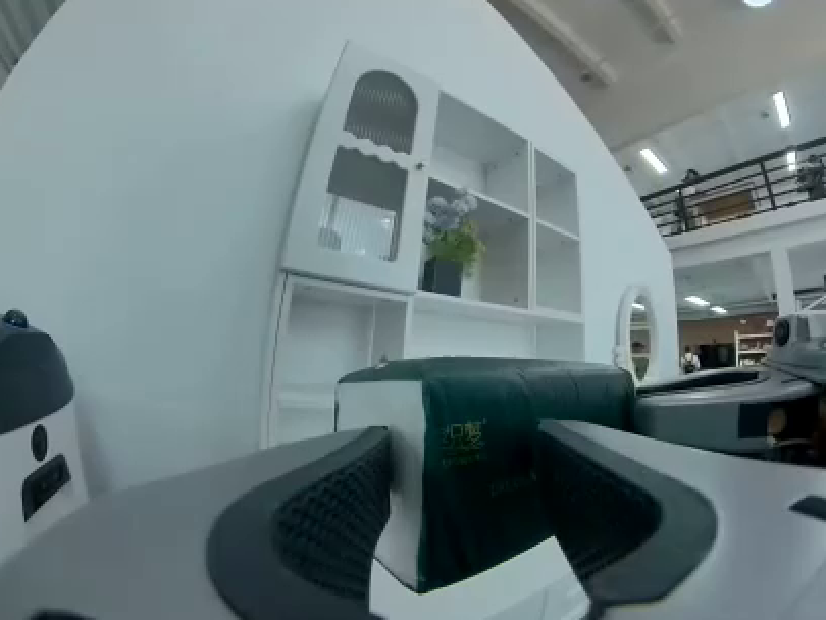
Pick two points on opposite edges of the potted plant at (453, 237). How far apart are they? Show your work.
Real size ≈ 26.6 cm
Opposite edges: (452, 294), (455, 197)
Apparent size = sqrt((455 - 452)^2 + (294 - 197)^2) = 97 px
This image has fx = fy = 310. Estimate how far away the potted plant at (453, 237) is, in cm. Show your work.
Depth = focal length * real size / apparent size = 310 * 26.6 / 97 = 85.0 cm
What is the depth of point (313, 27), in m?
0.876
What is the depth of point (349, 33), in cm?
95.9
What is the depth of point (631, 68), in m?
4.355
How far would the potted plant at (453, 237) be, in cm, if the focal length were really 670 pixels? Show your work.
Depth = focal length * real size / apparent size = 670 * 26.6 / 97 = 183.7 cm
